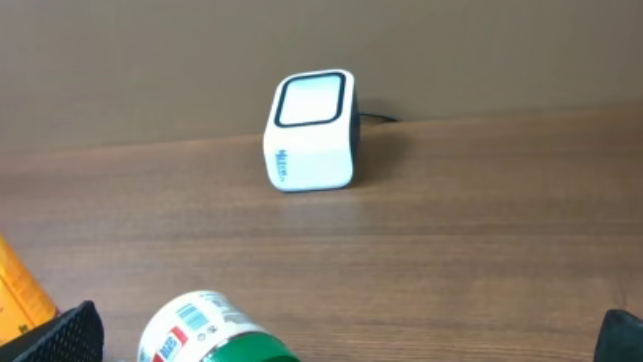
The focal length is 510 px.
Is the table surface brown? Yes, the table surface is brown.
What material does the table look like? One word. Wood
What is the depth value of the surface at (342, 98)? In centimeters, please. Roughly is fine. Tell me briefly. The range from the camera to the surface at (342, 98) is 52 cm.
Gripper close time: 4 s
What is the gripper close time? The gripper close time is 4 s.
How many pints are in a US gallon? There are 8 pints in a US gallon.
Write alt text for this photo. A white device with a dark-framed top sits on a brown wooden table, with a white and green container lying in front.
